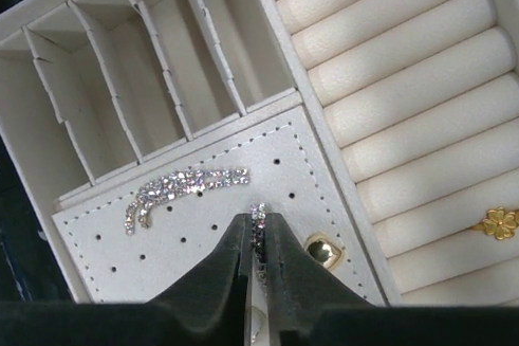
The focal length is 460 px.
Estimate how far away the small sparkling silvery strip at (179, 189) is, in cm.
15.7
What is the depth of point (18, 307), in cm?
3.4
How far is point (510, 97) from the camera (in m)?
0.139
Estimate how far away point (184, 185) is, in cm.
15.3
